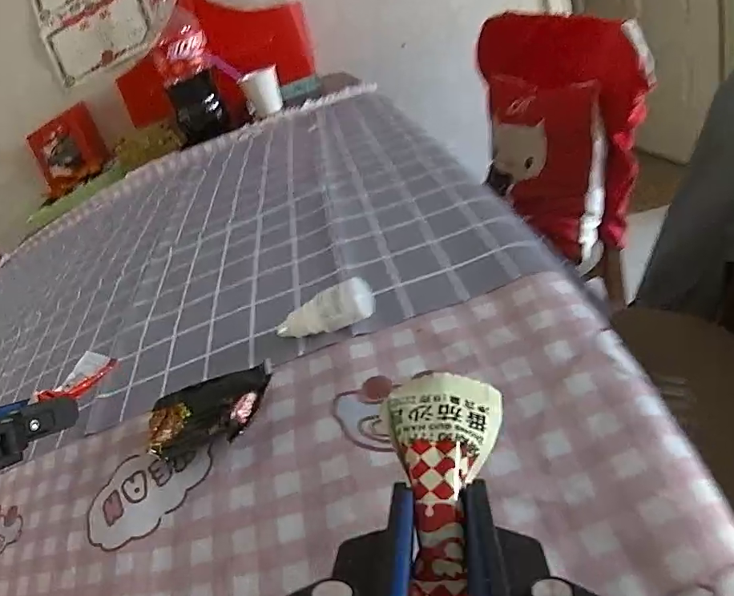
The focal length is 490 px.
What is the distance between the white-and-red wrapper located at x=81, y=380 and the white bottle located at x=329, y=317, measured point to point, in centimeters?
16.6 cm
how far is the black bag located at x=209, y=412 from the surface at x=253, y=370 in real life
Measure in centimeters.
3.3 cm
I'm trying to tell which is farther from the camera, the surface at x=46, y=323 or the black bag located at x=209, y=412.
the surface at x=46, y=323
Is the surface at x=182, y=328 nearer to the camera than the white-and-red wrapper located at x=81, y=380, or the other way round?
the white-and-red wrapper located at x=81, y=380
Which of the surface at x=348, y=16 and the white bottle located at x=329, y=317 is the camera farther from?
the surface at x=348, y=16
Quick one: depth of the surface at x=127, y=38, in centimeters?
98.6 cm
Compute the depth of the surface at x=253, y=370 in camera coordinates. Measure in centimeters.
26.1 cm
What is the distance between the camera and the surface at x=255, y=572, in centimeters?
18.1 cm
